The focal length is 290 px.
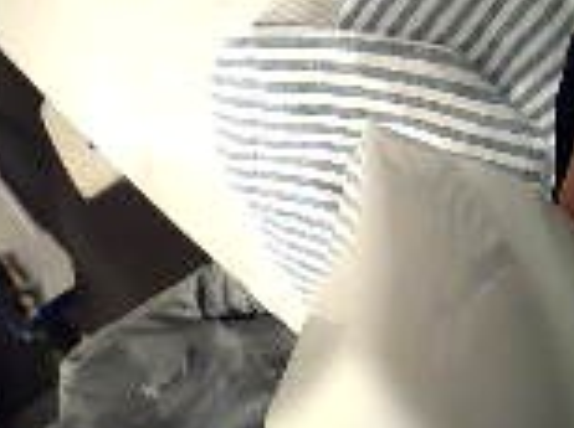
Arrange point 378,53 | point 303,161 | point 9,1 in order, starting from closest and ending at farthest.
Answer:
point 378,53 < point 303,161 < point 9,1

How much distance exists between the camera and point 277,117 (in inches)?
6.10

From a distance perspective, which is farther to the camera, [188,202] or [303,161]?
[188,202]

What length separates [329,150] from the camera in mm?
160

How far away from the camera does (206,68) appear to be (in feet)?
0.725

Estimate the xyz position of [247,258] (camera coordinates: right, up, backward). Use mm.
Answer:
(-41, -49, -316)

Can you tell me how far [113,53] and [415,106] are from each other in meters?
0.300

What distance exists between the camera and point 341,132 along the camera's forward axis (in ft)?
0.492

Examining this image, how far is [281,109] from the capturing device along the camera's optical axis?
15.1cm

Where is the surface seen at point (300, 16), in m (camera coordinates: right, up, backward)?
(0.016, 0.135, -0.176)

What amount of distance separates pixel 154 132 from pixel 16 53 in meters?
0.378

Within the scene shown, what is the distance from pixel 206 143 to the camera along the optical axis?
0.261 m

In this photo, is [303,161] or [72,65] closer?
[303,161]

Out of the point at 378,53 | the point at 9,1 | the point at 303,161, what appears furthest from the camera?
the point at 9,1

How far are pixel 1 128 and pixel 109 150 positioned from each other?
2.189m

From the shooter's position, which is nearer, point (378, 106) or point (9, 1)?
point (378, 106)

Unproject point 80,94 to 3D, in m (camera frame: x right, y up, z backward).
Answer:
(-0.270, 0.161, -0.299)

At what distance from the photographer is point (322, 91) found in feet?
0.446

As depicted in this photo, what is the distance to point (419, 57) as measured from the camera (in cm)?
11.5

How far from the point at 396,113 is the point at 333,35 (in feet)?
0.151

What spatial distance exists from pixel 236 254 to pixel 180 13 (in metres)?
0.254

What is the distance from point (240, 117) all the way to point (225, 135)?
2.2cm

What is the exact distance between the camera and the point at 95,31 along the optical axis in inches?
9.40
